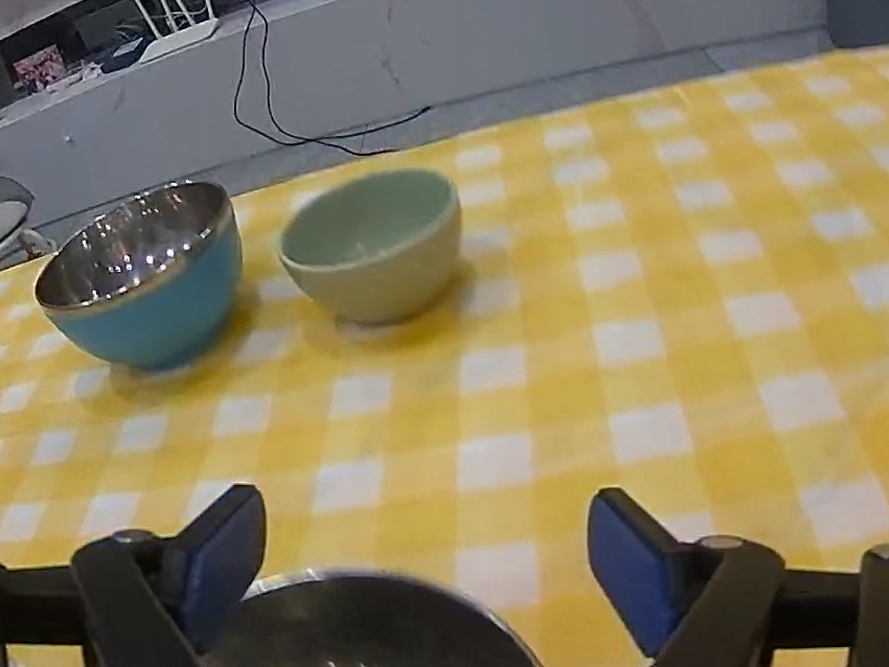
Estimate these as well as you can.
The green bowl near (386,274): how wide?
In reality, the green bowl near (386,274) is 8.5 centimeters wide.
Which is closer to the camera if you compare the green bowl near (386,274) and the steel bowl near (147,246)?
Out of the green bowl near (386,274) and the steel bowl near (147,246), closest to the camera is the green bowl.
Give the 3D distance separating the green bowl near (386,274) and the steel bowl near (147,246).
In the real scene, the green bowl near (386,274) and the steel bowl near (147,246) are separated by 18.0 centimeters, point to point.
